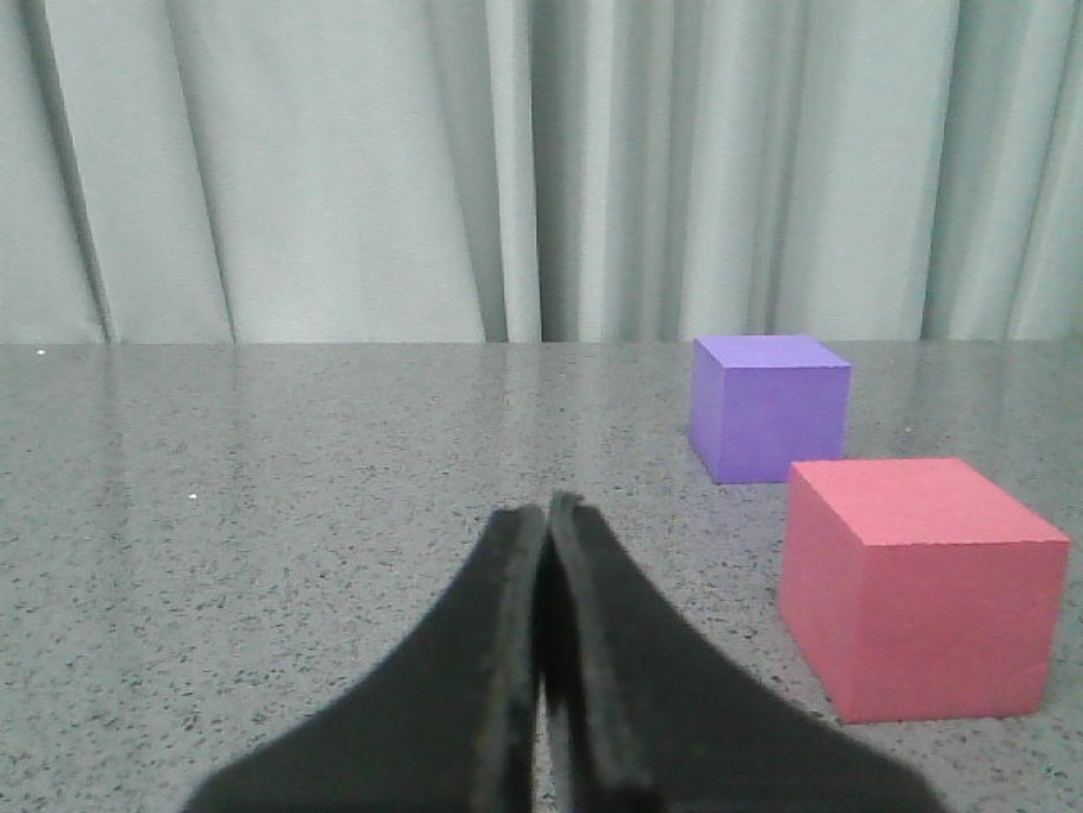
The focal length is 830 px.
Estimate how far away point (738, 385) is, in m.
0.392
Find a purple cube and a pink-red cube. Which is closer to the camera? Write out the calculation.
Purple cube: at (769, 393), depth: about 39.4 cm
Pink-red cube: at (923, 576), depth: about 23.4 cm
Compare the depths: 23.4 < 39.4
Answer: pink-red cube
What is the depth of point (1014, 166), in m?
0.634
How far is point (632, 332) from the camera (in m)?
0.701
